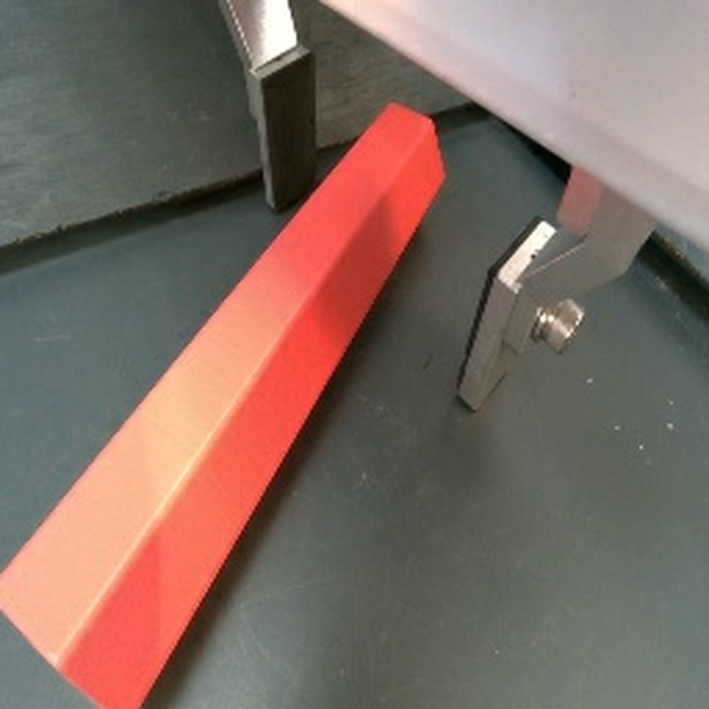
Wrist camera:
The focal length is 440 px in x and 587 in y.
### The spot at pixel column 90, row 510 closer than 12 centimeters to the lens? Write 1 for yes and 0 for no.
1

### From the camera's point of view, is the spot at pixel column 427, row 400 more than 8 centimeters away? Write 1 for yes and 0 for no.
1

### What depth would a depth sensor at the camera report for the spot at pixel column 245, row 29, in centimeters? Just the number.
13.5

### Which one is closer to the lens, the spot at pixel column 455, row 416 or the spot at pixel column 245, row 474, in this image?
spot at pixel column 245, row 474

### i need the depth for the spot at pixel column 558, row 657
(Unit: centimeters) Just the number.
9.7

